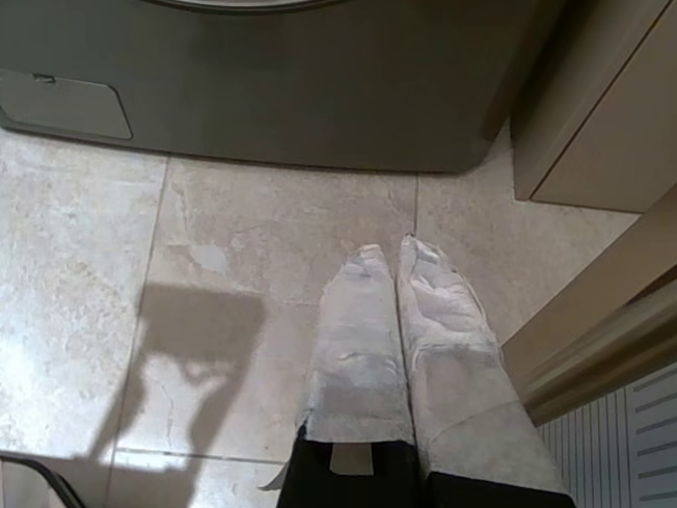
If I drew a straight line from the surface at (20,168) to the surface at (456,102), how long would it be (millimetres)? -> 552
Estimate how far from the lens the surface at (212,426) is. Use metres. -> 0.752
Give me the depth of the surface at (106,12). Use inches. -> 25.8
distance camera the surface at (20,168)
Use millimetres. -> 863
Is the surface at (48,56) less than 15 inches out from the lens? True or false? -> False.
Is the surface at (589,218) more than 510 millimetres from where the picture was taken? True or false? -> True.
